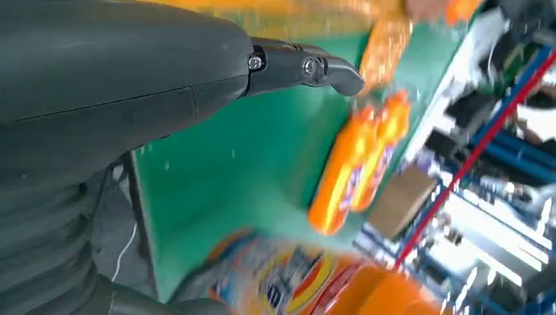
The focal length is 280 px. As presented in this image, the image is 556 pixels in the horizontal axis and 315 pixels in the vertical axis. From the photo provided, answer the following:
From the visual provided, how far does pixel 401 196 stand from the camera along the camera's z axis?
983mm

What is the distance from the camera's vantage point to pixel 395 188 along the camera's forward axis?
3.263ft

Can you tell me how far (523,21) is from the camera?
70.0cm

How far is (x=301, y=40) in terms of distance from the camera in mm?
331

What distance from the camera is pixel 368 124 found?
481mm

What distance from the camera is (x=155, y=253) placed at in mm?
353

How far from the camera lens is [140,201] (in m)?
0.294
